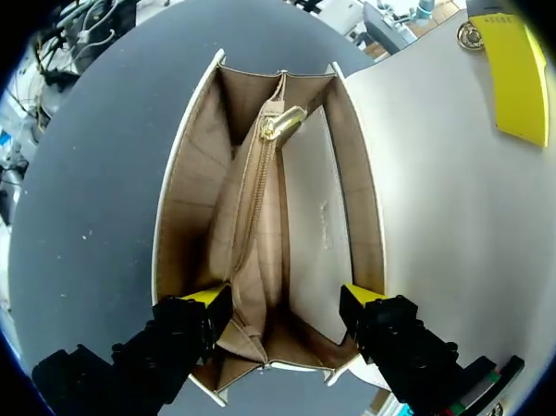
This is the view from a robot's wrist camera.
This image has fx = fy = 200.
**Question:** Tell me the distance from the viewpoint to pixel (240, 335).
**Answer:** Roughly 0.098 m from the viewpoint.

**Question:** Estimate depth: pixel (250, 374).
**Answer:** 0.159 m from the camera.

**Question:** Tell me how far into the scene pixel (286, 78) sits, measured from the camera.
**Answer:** Maybe 0.101 m.

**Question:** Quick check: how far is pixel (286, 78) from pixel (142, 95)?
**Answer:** 0.167 m or so.

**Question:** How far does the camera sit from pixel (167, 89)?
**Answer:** 0.163 m from the camera.

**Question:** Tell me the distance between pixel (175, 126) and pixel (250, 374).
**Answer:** approx 0.278 m

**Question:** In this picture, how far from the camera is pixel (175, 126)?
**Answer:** It's roughly 0.165 m from the lens.

